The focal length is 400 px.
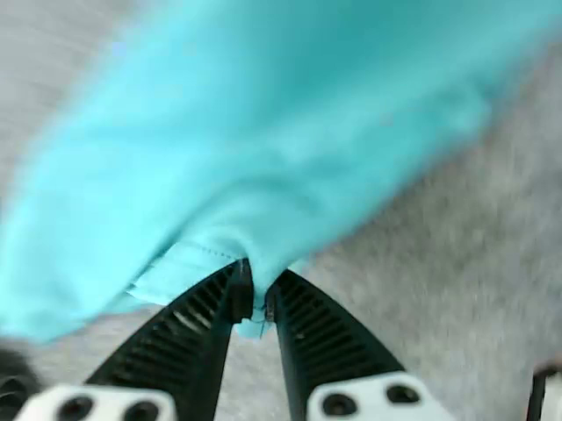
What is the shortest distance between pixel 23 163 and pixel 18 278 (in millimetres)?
71

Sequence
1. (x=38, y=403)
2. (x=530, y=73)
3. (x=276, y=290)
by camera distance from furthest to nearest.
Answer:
1. (x=530, y=73)
2. (x=276, y=290)
3. (x=38, y=403)

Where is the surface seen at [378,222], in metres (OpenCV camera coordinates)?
(0.068, 0.010, 0.247)

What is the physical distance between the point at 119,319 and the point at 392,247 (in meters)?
0.179

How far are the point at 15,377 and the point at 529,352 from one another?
0.343 m

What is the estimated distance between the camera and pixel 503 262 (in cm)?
24.8

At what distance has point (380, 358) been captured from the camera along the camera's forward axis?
8.7cm

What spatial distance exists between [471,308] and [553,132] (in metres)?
0.115

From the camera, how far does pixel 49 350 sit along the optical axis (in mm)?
279

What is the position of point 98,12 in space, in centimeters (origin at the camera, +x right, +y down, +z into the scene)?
(-9.8, -11.1, 22.9)

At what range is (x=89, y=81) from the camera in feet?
0.772

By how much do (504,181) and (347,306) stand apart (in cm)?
12.2

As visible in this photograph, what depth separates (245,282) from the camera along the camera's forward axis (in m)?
0.120

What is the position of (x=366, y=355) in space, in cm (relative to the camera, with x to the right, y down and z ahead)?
(2.1, 3.3, 8.9)

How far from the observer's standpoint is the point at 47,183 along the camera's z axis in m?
0.224

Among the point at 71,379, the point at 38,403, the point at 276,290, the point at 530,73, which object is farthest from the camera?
the point at 71,379

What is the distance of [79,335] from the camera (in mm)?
271

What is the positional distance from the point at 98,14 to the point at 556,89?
26.2 cm

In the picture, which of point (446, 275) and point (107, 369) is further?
point (446, 275)

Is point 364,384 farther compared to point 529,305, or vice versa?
point 529,305

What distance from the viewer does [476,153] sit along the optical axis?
23.4 cm

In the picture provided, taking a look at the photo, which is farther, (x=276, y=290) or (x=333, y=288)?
(x=333, y=288)

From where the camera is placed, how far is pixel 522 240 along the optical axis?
24.4cm
